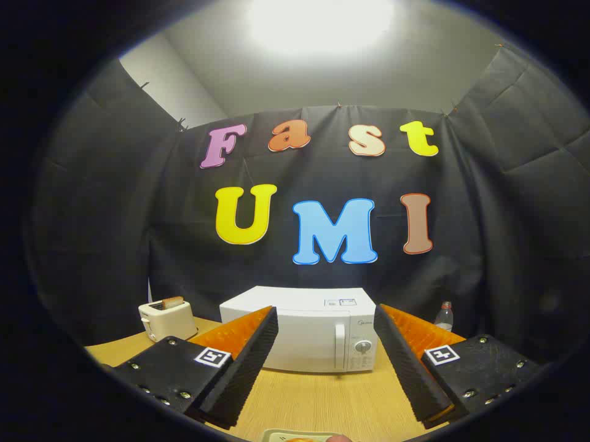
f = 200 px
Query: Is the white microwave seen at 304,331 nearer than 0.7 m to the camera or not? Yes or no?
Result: yes
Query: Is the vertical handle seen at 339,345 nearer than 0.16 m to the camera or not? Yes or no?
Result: no
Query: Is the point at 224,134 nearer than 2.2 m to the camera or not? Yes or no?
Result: yes
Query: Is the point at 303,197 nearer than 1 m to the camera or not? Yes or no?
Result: yes
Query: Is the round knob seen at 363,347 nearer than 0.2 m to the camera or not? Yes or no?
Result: no
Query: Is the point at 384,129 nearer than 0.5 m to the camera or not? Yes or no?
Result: no
